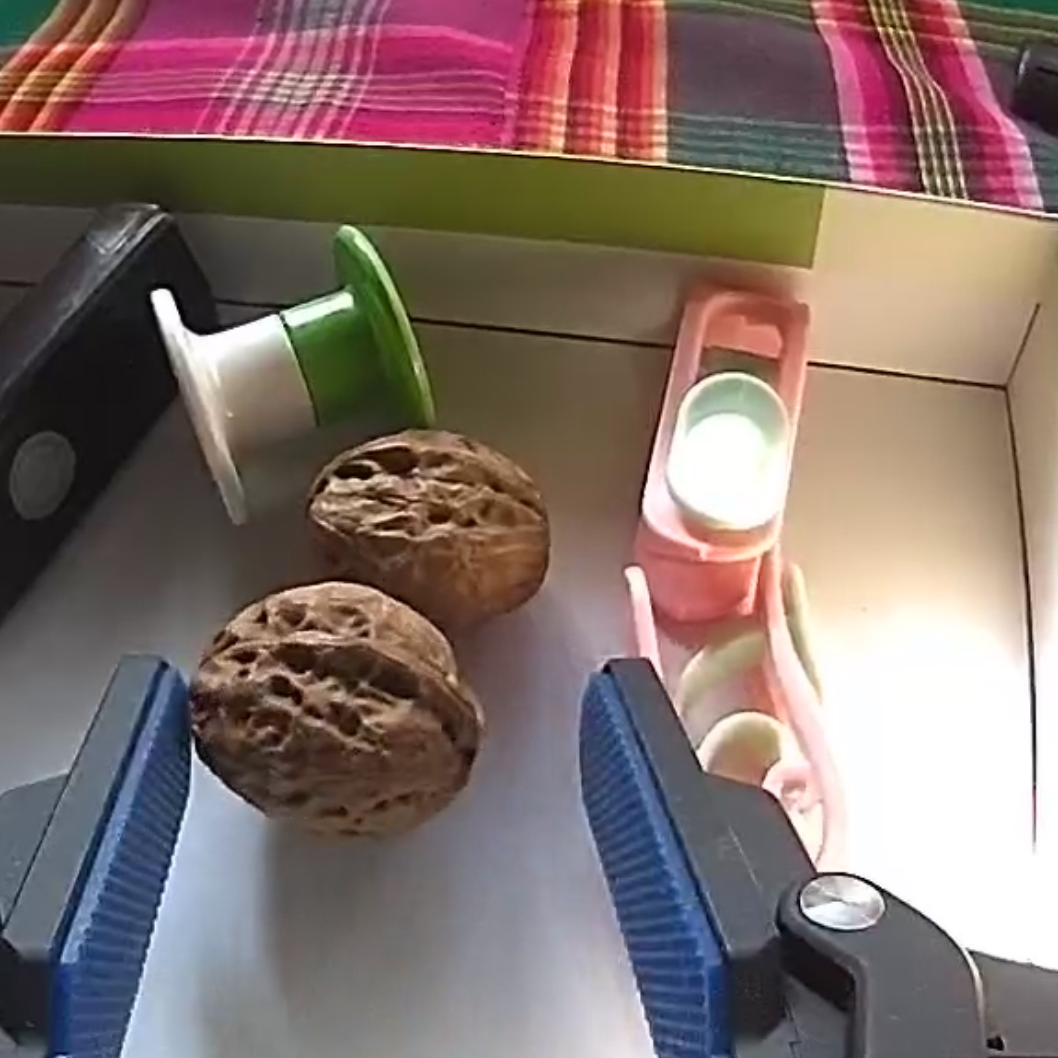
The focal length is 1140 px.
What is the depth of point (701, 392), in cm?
13.7
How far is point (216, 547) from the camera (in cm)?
15.9
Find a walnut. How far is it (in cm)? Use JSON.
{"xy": [337, 711], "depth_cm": 11.2}
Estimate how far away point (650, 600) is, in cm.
12.8
